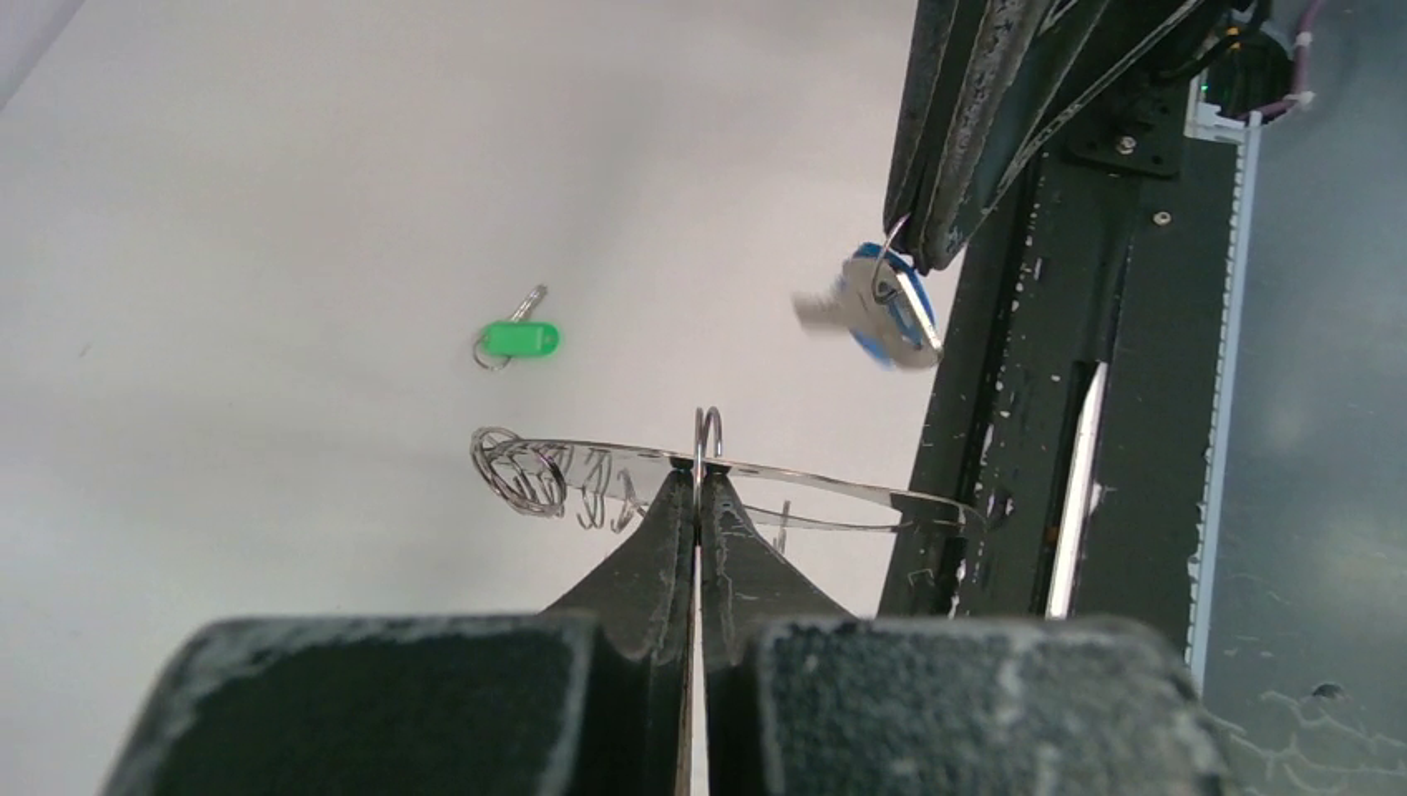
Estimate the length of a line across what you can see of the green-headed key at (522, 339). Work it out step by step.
Actual size ≈ 4.7 cm
Endpoints: (481, 337), (558, 341)
Size in pixels = √((558 − 481)² + (341 − 337)²) = 77 px
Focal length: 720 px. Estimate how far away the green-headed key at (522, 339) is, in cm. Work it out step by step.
Depth = focal length × actual size / size in pixels = 720 × 4.7 / 77 = 43.9 cm
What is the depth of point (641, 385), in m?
0.431
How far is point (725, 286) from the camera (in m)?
0.450
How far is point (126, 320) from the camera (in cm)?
46.6
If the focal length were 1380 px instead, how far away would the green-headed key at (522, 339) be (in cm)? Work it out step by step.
Depth = focal length × actual size / size in pixels = 1380 × 4.7 / 77 = 84.2 cm
